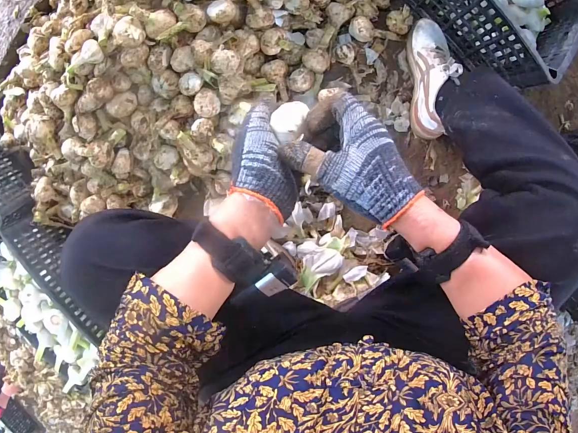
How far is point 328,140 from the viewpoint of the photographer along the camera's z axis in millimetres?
294

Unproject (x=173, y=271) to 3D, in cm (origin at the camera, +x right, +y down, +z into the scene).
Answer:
(-10.1, 5.0, 25.9)

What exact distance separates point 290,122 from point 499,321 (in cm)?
26.9

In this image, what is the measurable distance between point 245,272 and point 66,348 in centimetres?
66.2

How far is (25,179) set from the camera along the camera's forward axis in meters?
0.640

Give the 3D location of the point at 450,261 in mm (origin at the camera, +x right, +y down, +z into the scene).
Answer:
(141, 40, 240)

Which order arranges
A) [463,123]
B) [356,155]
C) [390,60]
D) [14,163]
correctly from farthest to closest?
[14,163]
[390,60]
[463,123]
[356,155]

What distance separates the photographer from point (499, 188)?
1.005ft

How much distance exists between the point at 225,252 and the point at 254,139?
10.1 cm

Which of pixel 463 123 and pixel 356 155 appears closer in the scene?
pixel 356 155

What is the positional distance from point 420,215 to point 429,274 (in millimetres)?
60

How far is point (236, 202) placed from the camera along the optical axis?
261 mm

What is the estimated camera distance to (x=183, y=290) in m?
0.250

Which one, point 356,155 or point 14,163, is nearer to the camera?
point 356,155

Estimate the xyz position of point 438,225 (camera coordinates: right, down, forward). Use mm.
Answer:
(128, 9, 241)

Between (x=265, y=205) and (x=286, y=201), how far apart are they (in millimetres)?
24

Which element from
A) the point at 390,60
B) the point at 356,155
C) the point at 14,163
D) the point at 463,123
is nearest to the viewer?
the point at 356,155

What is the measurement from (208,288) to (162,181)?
0.423 metres

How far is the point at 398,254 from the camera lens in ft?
1.018

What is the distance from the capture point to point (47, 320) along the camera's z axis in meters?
0.523

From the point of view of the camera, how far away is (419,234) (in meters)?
0.245

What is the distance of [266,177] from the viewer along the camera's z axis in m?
0.260
